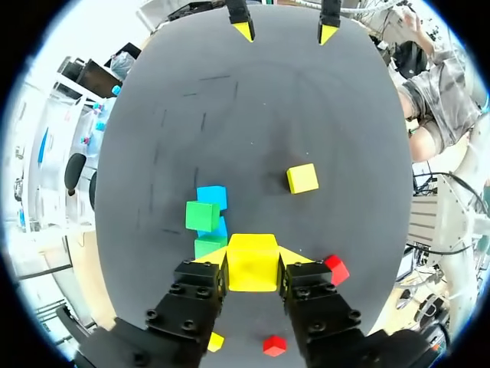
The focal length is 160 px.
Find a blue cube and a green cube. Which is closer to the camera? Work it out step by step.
Blue cube: at (212, 196), depth ≈ 19.3 cm
Green cube: at (203, 215), depth ≈ 16.4 cm
Compare the depths: 16.4 < 19.3
Closer: green cube
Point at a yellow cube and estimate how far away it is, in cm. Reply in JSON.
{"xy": [253, 263], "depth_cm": 9.1}
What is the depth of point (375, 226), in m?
0.193
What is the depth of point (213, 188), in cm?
19.4
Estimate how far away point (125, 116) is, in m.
0.254
